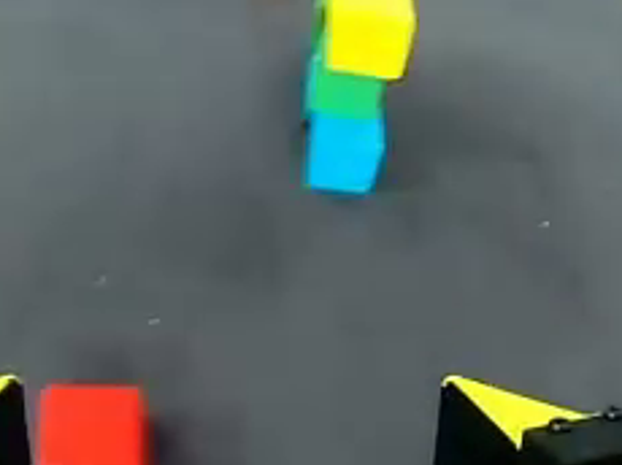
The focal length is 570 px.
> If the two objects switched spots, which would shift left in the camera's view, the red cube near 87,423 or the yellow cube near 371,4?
the yellow cube
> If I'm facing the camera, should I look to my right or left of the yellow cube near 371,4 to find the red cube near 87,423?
right
